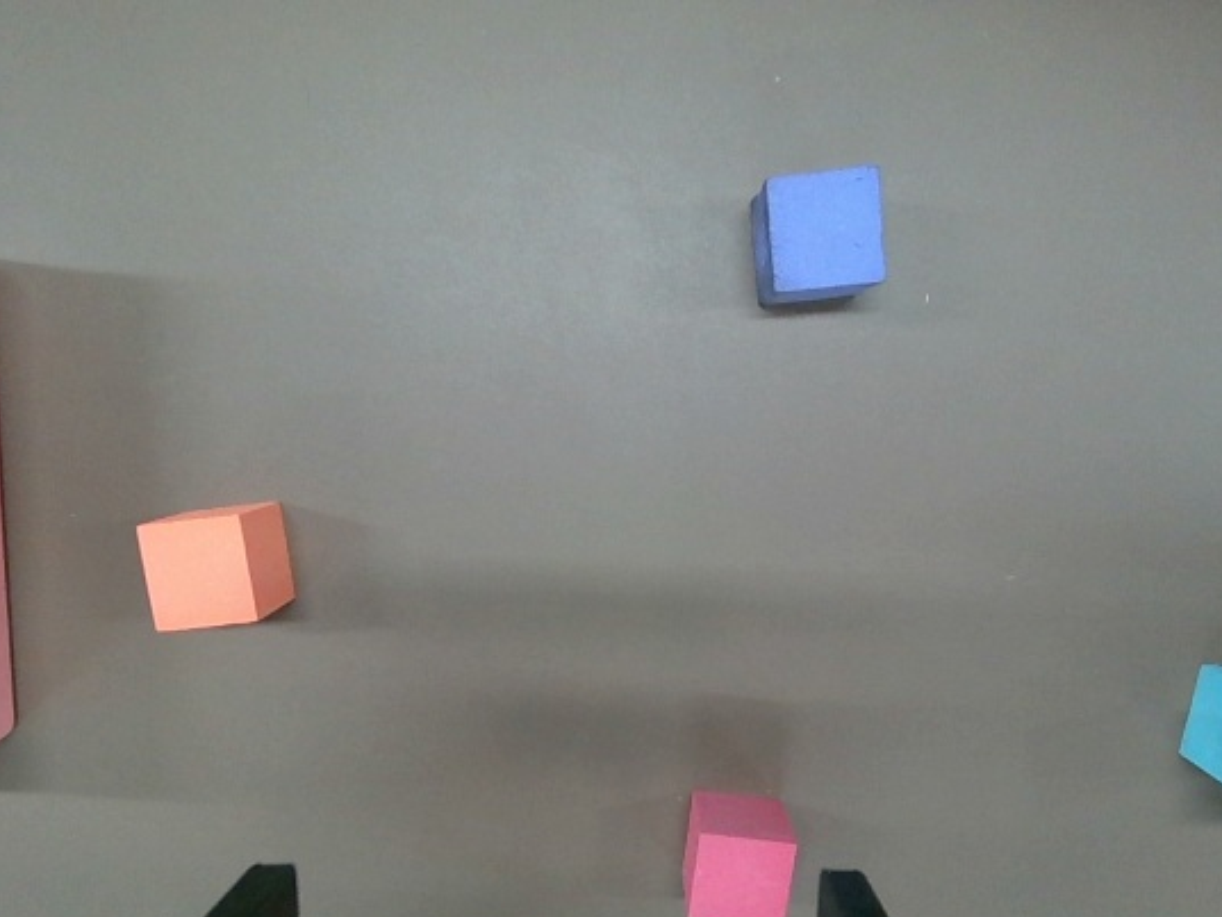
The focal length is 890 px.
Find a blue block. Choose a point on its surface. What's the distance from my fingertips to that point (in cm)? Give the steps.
Where the fingertips would meet: pixel (561, 889), depth ≈ 16.4 cm
Blue block: pixel (815, 221), depth ≈ 45.4 cm
Ahead = object depth - fingertip depth = 45.4 - 16.4 = 29.0 cm
Right of the fingertips ≈ 11.3 cm
Down from the fingertips ≈ -23.5 cm
Straight-line distance = √(ahead² + right² + down²) = √(29.0² + 11.3² + (-23.5)²) = 39.0 cm
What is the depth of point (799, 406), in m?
0.530
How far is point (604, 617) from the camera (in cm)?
55.5
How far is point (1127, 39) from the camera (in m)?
0.492
